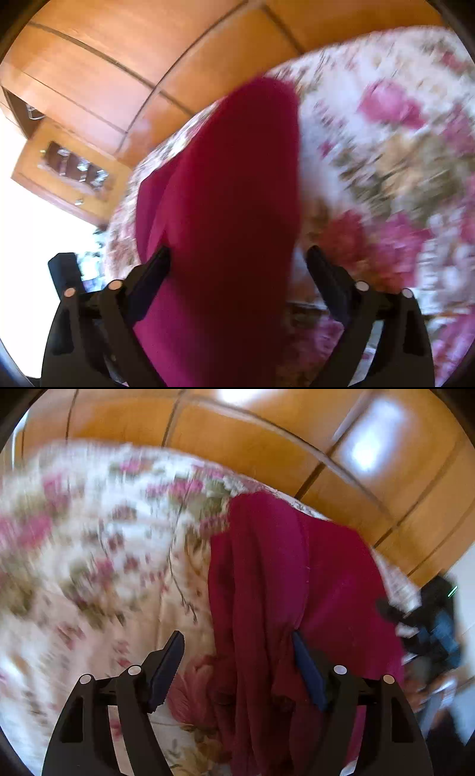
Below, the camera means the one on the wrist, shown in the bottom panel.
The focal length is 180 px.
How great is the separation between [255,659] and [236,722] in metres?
0.04

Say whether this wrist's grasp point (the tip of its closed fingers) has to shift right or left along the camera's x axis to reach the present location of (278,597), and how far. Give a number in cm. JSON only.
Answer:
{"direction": "right", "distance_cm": 2.7}

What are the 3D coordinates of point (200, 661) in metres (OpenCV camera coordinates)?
(-0.026, 0.051, 0.120)

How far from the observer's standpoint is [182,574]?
15.8 centimetres

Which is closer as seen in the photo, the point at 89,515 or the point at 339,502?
the point at 89,515

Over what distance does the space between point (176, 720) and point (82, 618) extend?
95mm

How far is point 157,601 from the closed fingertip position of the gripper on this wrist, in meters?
0.07

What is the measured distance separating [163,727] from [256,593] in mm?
108

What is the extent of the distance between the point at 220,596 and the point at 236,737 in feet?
0.36

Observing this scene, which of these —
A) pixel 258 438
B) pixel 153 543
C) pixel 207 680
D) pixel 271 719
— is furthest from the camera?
pixel 258 438

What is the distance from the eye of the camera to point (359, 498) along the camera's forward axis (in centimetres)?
41.2

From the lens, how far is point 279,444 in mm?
334

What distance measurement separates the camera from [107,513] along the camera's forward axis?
6.00 inches

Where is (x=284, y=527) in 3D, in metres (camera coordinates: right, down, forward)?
(0.038, -0.049, 0.141)

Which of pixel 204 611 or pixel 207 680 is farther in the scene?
pixel 204 611

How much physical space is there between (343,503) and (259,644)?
0.54 m

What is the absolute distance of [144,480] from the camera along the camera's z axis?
0.20 meters

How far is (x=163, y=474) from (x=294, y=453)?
0.32 m

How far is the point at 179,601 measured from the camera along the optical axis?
5.58 inches

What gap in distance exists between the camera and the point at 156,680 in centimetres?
6.7

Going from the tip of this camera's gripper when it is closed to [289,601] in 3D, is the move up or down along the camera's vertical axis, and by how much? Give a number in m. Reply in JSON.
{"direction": "up", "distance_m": 0.026}

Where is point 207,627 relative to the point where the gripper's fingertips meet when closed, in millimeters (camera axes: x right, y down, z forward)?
(-22, -4, 9)

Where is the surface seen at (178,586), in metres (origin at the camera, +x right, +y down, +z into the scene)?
(-0.049, -0.001, 0.149)

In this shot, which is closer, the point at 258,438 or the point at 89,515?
the point at 89,515

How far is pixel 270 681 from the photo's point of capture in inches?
3.84

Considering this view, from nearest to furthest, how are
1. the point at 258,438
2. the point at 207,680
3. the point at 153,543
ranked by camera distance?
1. the point at 207,680
2. the point at 153,543
3. the point at 258,438

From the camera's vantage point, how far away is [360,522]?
1.568 ft
